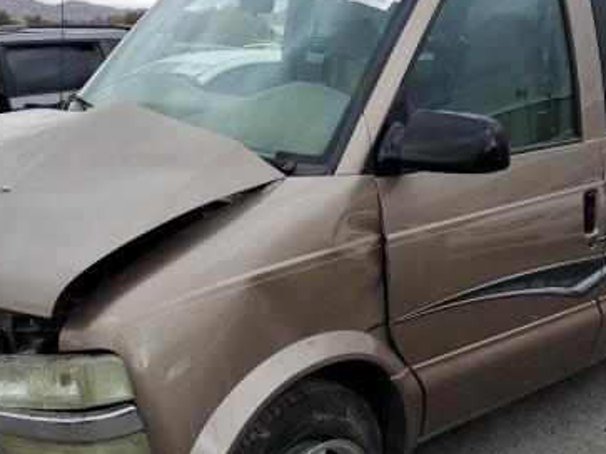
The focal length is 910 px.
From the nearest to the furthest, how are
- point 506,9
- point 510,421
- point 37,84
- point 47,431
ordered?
1. point 47,431
2. point 506,9
3. point 510,421
4. point 37,84

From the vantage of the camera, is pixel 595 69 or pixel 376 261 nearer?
pixel 376 261

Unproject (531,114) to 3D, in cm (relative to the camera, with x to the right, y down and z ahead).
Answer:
(84, -41, 335)

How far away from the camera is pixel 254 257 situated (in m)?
2.51

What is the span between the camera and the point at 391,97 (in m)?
2.89

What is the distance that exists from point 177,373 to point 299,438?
509 millimetres

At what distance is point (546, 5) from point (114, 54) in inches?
69.1

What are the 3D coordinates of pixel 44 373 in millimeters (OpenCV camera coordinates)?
(-656, 372, 2344)

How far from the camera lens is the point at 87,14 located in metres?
5.12

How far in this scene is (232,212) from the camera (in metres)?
2.61

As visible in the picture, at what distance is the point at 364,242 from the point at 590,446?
1762 millimetres

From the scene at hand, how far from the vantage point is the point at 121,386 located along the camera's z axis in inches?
90.5

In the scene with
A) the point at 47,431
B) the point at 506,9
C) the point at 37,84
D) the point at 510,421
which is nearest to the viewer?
the point at 47,431

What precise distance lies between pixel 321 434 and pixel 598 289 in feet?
4.96

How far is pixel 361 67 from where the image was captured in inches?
116

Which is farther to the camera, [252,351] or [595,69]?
[595,69]

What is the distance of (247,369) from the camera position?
97.7 inches

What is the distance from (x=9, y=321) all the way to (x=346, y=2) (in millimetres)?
1507

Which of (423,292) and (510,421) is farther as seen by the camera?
(510,421)

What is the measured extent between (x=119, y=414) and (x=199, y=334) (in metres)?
0.28

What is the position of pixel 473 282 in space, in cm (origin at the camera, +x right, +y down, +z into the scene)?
(58, 19, 311)

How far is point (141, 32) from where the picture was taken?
385cm

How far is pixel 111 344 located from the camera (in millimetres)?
2295
